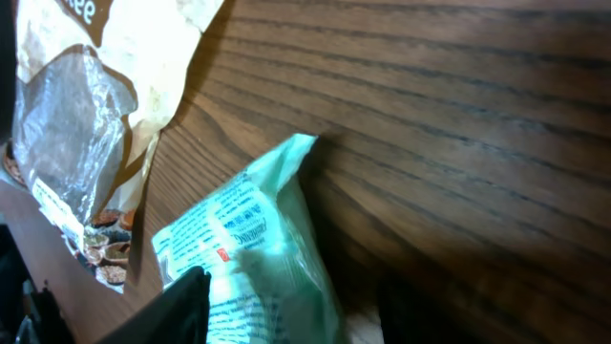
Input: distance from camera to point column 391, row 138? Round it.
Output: 9 centimetres
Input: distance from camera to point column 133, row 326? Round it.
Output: 6 centimetres
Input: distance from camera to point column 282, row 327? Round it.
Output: 9 centimetres
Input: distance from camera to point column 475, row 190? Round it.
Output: 8 centimetres
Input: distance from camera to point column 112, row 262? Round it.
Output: 20 centimetres
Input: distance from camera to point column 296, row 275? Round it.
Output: 9 centimetres
